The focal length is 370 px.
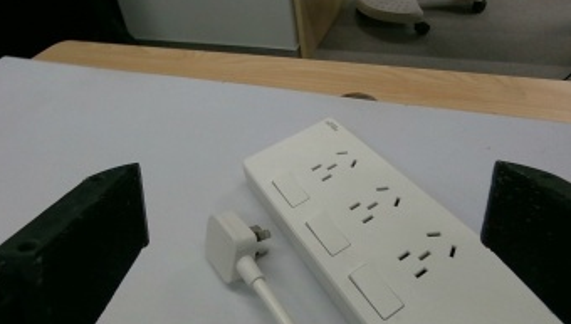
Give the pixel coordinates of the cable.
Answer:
[279,319]

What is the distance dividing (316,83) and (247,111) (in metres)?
0.102

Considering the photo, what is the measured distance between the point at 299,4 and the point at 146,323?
4.575 feet

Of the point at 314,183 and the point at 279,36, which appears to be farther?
the point at 279,36

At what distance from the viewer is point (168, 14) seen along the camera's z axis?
1.605 m

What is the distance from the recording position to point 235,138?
339 millimetres

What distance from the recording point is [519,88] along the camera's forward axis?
0.369 metres

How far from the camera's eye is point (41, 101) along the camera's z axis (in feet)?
1.440

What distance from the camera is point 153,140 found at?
0.355 meters

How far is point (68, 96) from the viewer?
0.438 metres

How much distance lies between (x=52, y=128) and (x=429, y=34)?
167.9 cm

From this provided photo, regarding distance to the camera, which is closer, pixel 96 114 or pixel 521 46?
pixel 96 114

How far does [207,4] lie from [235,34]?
16.8cm

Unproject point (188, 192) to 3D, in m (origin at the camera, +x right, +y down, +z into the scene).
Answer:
(-0.079, 0.025, 0.299)

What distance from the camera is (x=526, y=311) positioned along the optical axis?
17.9 cm

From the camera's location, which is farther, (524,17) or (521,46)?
(524,17)

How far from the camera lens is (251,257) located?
22.2 centimetres

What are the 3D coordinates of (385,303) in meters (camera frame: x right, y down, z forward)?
(0.051, 0.073, 0.191)
